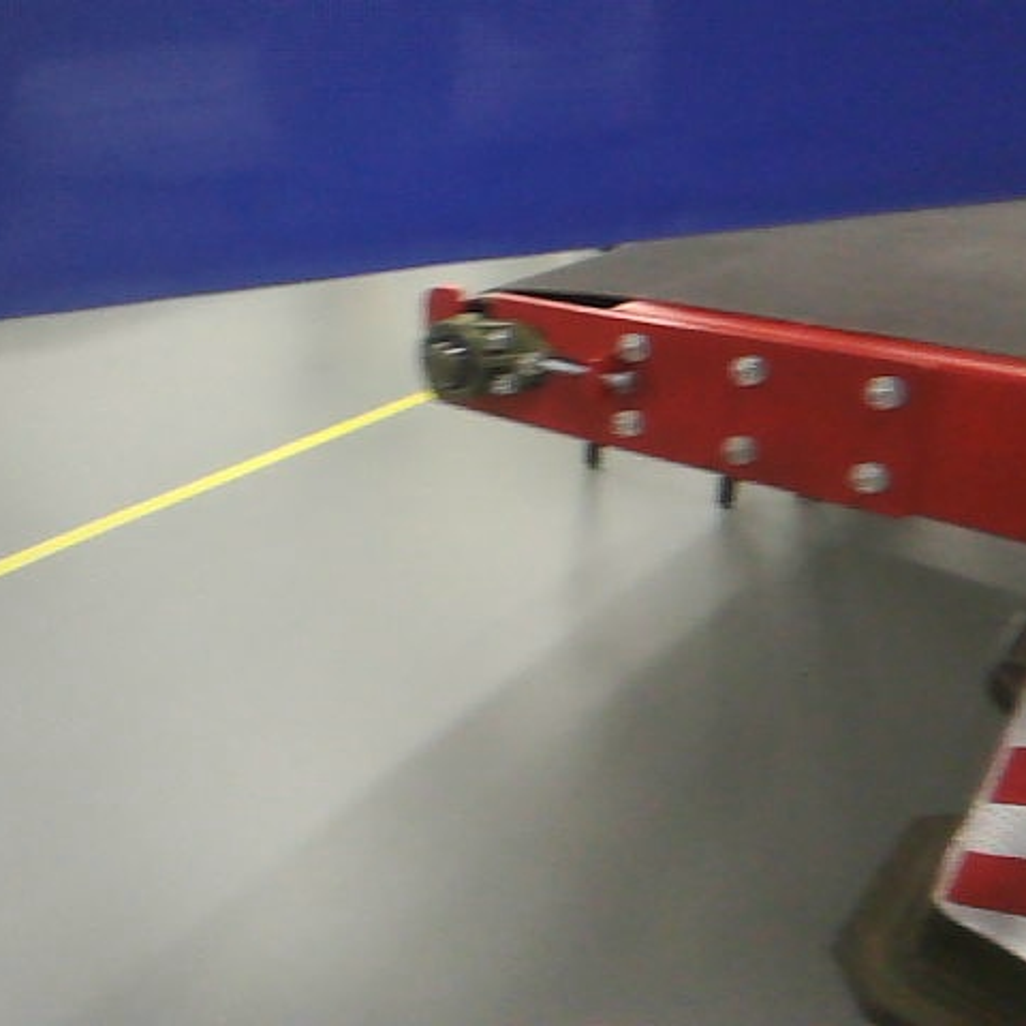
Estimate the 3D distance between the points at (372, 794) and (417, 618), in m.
0.493
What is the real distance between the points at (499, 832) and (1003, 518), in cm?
89.8
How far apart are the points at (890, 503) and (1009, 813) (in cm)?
56.6
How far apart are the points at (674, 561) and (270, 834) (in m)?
0.961
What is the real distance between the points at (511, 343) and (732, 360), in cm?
17.8
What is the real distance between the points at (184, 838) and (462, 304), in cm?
86.1
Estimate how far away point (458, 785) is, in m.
1.448
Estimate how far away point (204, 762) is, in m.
1.499
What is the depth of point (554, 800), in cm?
141.1
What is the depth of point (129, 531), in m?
2.169
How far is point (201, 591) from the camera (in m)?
1.933
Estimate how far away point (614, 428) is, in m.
0.770
